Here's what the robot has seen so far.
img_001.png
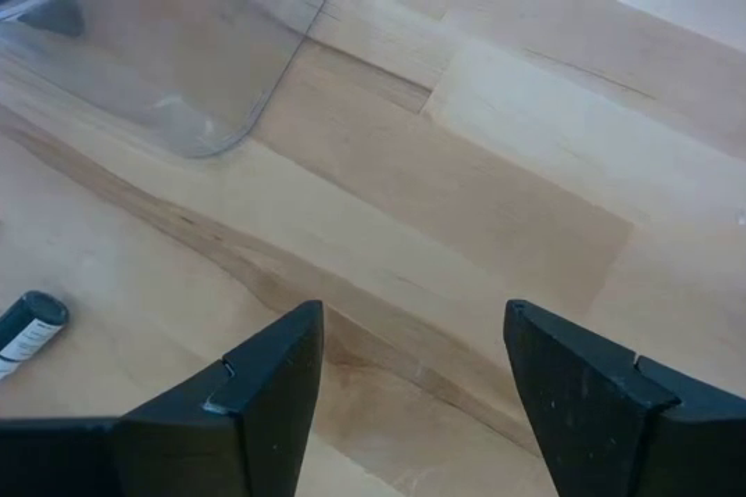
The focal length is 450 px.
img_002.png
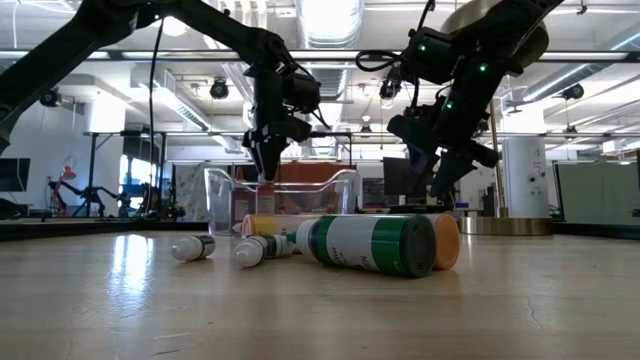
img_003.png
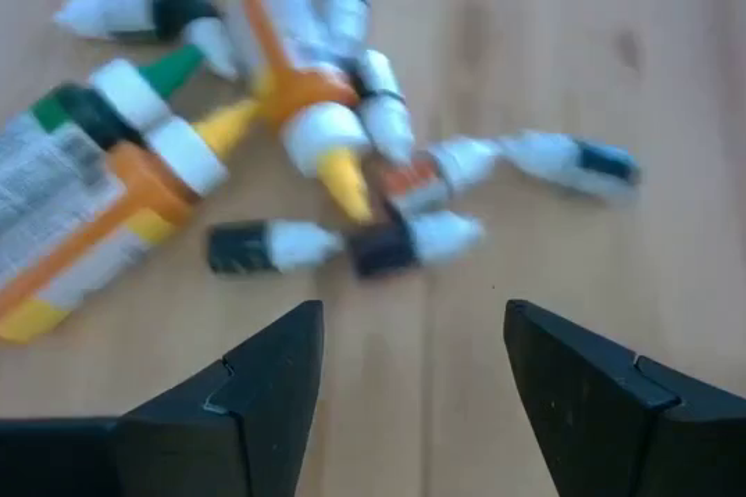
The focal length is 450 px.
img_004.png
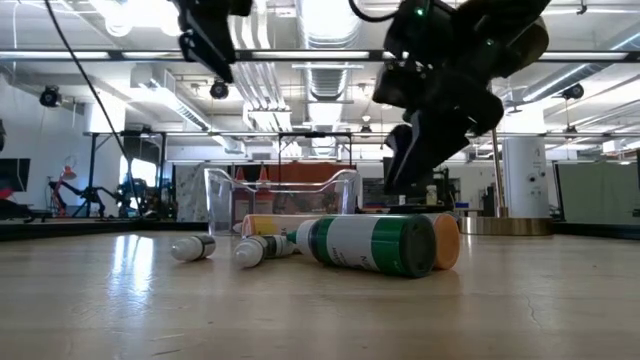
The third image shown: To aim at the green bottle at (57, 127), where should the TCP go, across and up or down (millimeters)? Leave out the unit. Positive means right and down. [-124, -41]
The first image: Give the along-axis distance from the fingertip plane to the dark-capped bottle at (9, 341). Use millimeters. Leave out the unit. 54
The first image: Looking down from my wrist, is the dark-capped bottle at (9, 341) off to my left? Yep.
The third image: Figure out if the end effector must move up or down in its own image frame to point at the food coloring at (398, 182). up
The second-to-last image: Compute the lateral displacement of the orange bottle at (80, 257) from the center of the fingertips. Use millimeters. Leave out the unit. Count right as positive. -113
